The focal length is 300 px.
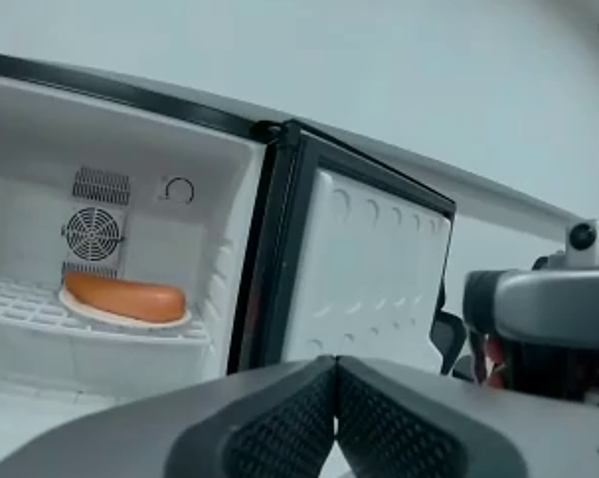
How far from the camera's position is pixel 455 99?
105.0 cm

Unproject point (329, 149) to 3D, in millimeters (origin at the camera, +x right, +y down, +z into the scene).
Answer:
(30, -94, 300)

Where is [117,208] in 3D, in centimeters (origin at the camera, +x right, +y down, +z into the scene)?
(-29.0, -4.4, 44.2)

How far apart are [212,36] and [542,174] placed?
5.239 feet

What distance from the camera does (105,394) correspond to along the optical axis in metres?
0.426

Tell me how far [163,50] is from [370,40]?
74.0cm

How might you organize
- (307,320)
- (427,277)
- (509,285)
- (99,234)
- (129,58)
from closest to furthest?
(509,285) < (307,320) < (99,234) < (427,277) < (129,58)

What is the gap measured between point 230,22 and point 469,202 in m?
1.169

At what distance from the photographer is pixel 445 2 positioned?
39.11 inches

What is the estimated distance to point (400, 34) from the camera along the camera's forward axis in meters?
0.973

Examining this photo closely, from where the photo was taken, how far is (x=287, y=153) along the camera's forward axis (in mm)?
284

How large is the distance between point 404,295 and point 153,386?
457 millimetres

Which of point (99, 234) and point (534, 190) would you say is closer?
point (99, 234)

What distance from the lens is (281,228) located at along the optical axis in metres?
0.288

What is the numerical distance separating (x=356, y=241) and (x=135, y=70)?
931mm

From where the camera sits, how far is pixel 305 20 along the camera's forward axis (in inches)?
35.36

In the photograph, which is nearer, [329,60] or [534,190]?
[329,60]

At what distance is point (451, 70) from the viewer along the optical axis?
3.393 feet

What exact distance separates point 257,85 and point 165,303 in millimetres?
788

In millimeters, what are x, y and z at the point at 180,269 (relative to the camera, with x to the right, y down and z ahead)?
(-202, 54, 499)

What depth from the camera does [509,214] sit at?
1.189m

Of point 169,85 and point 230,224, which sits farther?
point 169,85

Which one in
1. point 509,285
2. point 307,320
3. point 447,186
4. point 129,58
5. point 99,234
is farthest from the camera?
point 447,186
